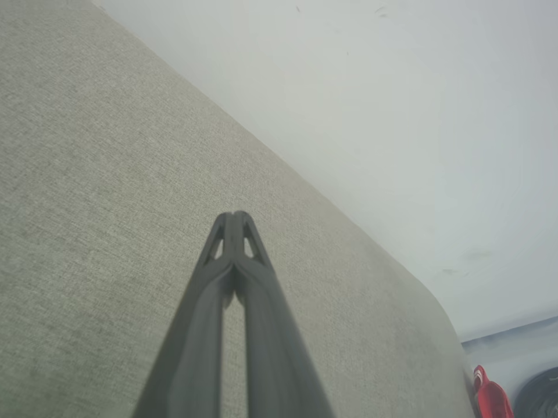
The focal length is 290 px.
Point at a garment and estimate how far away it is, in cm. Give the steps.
Location: (489, 399)
Opposite edges: (474, 398), (503, 389)
Size in pixels = sqrt((503 - 474)**2 + (398 - 389)**2) = 30 px
Physical size ~ 4.8 cm
Distance = focal length * physical size / size in pixels = 290 * 4.8 / 30 = 46.4 cm
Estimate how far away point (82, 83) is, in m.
0.254
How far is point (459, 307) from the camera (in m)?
0.970
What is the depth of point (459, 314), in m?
0.999
